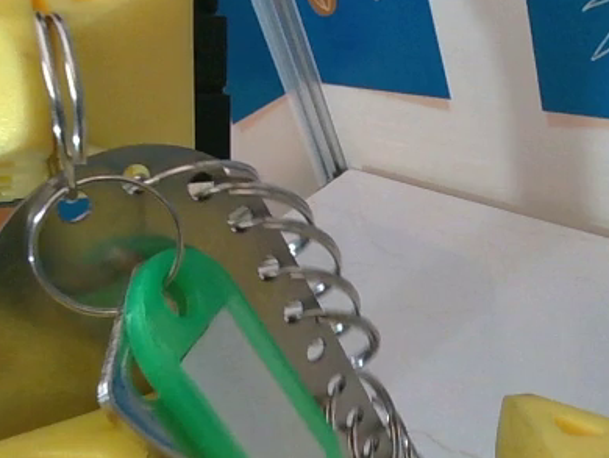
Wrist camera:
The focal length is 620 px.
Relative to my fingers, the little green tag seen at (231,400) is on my left.
